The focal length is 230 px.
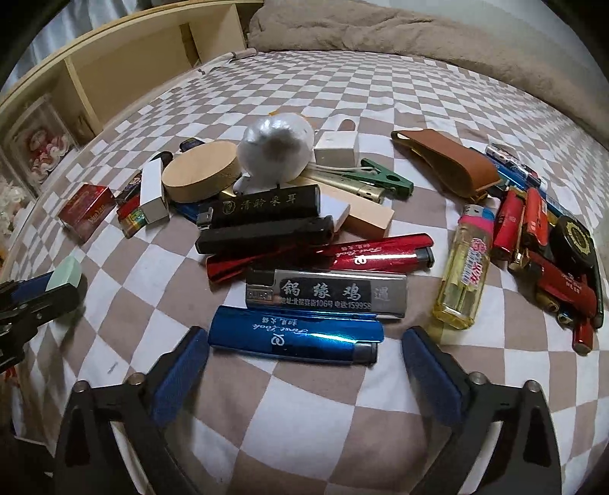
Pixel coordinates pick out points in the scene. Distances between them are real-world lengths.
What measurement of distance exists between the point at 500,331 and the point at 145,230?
0.25m

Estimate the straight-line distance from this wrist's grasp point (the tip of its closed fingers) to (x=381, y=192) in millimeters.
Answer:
96

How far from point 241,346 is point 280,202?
75 millimetres

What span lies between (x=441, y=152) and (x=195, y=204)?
0.18 m

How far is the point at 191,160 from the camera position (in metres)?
0.16

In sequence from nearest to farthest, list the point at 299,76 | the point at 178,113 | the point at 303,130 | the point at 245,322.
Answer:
1. the point at 245,322
2. the point at 303,130
3. the point at 178,113
4. the point at 299,76

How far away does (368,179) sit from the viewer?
0.503ft

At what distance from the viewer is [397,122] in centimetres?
21.5

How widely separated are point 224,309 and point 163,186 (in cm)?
11.3

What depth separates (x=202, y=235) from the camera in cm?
12.4

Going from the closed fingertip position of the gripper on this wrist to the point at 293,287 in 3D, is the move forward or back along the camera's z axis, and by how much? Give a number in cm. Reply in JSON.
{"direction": "back", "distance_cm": 2.1}

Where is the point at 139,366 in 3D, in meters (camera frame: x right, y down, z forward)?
(-0.089, 0.056, 0.093)

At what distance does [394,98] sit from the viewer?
10.71 inches

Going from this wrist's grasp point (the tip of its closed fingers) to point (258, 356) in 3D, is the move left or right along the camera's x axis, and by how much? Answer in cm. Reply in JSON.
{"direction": "left", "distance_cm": 2.3}

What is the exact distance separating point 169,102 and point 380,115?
45.8 cm

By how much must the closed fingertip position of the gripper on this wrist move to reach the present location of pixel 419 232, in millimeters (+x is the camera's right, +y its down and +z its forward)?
(68, -55, 3)

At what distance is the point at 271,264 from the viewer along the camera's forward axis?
0.12m

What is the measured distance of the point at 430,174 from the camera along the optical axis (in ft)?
0.53

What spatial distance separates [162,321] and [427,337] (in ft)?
0.44

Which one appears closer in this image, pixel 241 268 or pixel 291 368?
pixel 291 368

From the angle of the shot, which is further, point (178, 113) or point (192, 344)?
point (178, 113)

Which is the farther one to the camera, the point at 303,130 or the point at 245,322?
the point at 303,130

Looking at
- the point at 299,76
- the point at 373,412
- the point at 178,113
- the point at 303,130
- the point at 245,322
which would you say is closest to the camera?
the point at 373,412

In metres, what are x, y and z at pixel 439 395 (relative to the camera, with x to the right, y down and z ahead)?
(0.046, 0.046, 0.063)

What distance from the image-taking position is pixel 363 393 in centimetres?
8.6

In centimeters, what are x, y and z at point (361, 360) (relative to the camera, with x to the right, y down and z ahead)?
(2.3, 4.1, 9.2)

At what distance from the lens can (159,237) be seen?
14.7 cm
